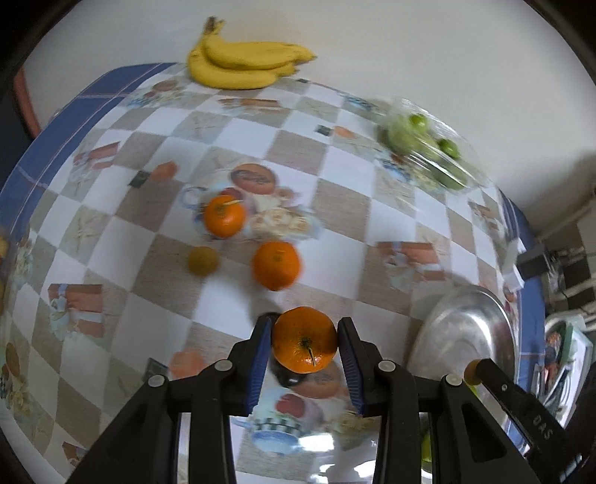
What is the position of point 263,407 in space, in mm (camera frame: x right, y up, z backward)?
(-31, -118, -157)

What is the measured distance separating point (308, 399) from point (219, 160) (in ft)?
0.841

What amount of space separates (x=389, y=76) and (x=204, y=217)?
40.3 cm

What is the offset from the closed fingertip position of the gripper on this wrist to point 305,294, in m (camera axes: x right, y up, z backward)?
(0.003, 0.007, -0.070)

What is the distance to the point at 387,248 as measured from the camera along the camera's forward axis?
236 millimetres

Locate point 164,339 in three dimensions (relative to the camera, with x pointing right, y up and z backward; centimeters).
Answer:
(-11.4, -6.4, -15.7)

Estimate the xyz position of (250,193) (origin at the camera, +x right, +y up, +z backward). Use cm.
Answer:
(-5.2, 6.9, -22.1)

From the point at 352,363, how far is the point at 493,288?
336 mm

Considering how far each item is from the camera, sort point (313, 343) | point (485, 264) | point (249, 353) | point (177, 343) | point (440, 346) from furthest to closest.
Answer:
point (485, 264)
point (440, 346)
point (177, 343)
point (313, 343)
point (249, 353)

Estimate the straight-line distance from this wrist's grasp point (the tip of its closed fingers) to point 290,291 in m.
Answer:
0.069

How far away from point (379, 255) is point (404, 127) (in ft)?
0.663

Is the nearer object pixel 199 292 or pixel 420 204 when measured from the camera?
pixel 199 292

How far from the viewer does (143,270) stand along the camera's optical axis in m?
0.171

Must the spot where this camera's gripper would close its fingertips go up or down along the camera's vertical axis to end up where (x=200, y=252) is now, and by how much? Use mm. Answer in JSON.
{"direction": "up", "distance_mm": 42}

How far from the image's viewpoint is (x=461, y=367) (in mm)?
210

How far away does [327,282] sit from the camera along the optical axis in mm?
208

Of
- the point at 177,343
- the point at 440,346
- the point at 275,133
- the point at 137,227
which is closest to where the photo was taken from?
the point at 177,343

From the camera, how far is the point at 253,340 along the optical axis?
9.5 centimetres

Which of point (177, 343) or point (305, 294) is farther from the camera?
point (305, 294)

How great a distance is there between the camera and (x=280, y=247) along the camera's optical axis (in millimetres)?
174

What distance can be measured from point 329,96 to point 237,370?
0.423 m

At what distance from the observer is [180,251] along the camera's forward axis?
18.6cm

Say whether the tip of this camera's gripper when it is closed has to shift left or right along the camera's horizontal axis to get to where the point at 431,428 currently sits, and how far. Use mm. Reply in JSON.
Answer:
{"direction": "right", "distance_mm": 47}

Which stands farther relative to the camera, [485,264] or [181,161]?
[485,264]

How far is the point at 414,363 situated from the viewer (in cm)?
16.7

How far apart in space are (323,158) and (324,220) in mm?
90

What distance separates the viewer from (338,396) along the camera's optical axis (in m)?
0.174
